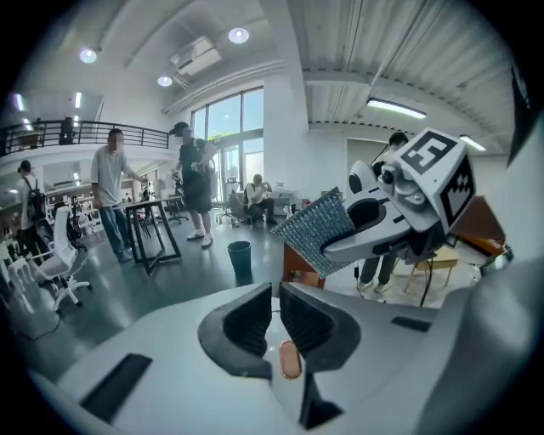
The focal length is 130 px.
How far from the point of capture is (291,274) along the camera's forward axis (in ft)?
3.88

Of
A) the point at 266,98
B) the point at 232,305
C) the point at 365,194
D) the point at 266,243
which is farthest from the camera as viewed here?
the point at 266,98

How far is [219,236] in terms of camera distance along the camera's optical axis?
237.8cm

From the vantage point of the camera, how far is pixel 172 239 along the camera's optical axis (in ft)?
4.68

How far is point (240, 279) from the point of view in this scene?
3.944ft

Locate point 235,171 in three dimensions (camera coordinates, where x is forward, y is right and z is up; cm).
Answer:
(457.1, -148.3, 174.9)

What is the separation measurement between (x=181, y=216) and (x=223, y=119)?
4089 millimetres

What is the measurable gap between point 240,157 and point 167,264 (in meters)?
4.20

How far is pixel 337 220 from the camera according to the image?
0.14m

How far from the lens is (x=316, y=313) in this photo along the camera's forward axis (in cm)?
5.9

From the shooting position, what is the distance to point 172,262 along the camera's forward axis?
1.40 m

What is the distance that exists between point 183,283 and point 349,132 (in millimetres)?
5219

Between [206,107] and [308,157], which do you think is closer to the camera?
[308,157]

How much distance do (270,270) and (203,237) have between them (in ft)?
5.38

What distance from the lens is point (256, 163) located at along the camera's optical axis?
166.36 inches

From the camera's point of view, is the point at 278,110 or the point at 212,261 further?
the point at 278,110

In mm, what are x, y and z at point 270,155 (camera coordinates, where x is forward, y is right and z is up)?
(3805, -108, 1944)

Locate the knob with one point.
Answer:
(290, 359)
